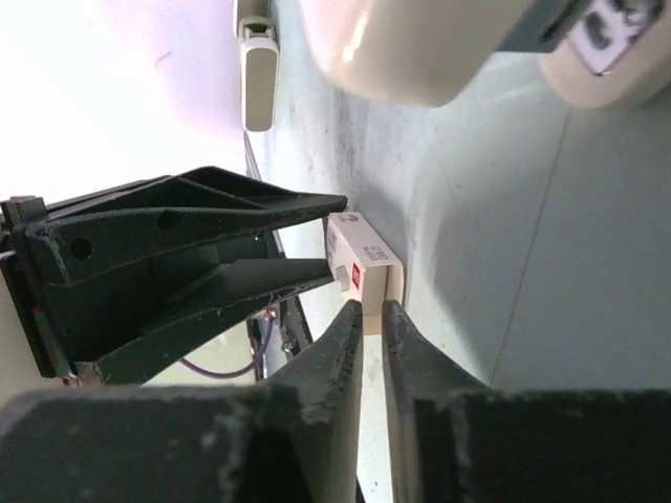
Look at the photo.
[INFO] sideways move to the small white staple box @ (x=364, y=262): 0.2 cm to the left
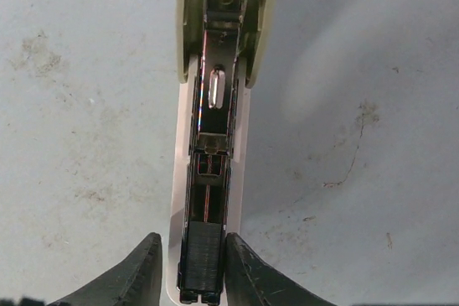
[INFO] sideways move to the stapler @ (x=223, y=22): 1.1 cm to the right
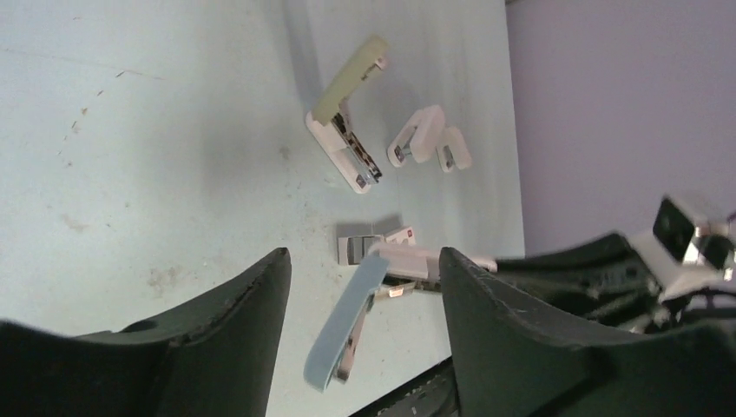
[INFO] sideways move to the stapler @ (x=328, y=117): 3.5 cm to the left
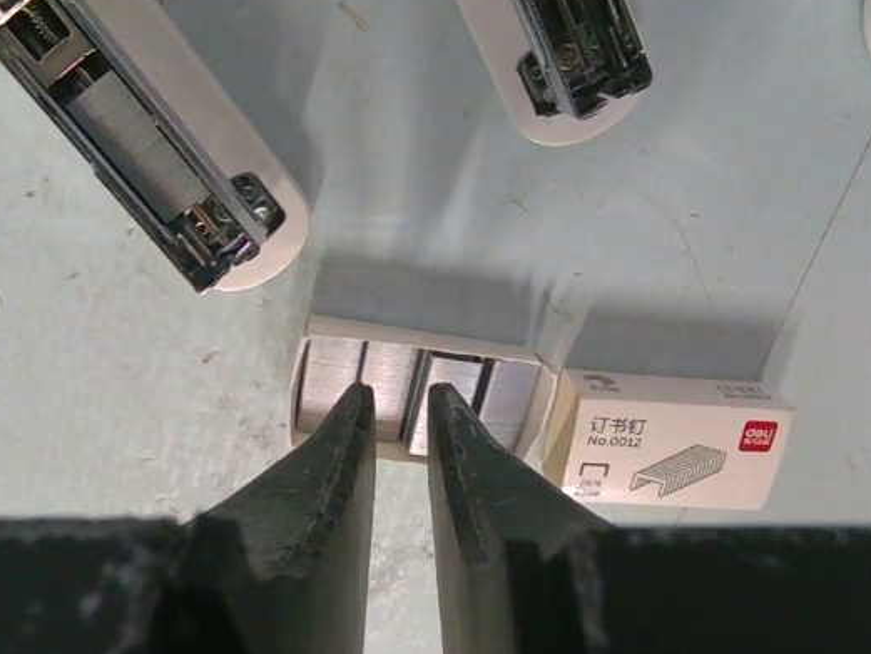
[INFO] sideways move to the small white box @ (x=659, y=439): 6.2 cm to the right
